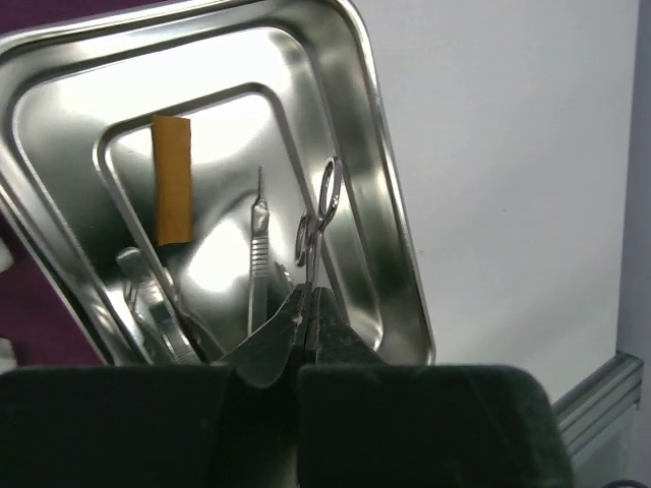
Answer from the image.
The distance from the camera to point (x=588, y=98) comes out to 35.9cm.
Of point (x=397, y=153) and point (x=631, y=385), the camera is closer to point (x=397, y=153).
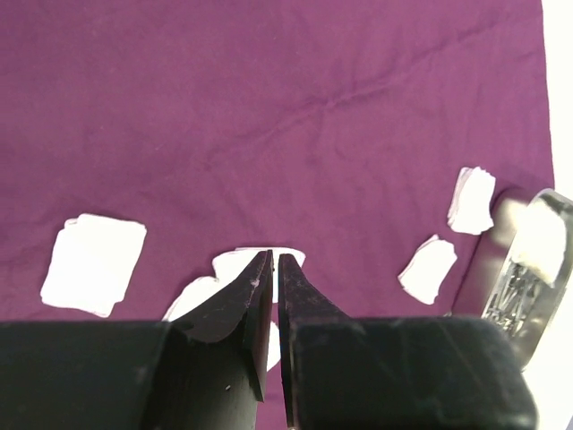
The distance from the camera to point (x=482, y=148) comes out to 40.3cm.
Of point (x=299, y=40) and point (x=37, y=93), the camera is closer to point (x=37, y=93).
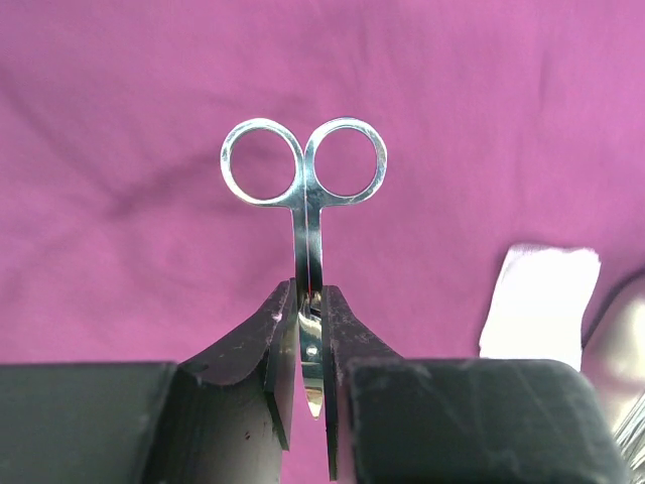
The distance from the camera to point (x=295, y=463) comes out to 24.8cm.
Of point (x=205, y=290) and point (x=416, y=79), the camera is closer to point (x=416, y=79).
